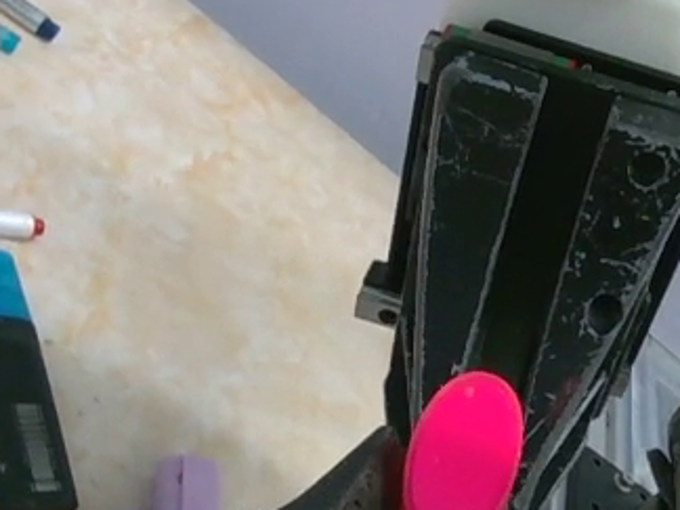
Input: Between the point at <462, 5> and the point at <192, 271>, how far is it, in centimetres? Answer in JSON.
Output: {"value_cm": 28}
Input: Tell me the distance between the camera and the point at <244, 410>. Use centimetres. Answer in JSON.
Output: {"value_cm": 41}
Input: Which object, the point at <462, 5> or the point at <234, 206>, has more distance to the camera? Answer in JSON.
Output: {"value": "point at <234, 206>"}
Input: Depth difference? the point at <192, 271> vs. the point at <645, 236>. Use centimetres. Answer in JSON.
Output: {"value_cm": 27}
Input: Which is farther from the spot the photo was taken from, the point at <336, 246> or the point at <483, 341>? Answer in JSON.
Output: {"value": "point at <336, 246>"}
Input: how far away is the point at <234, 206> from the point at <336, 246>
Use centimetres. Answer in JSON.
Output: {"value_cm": 7}
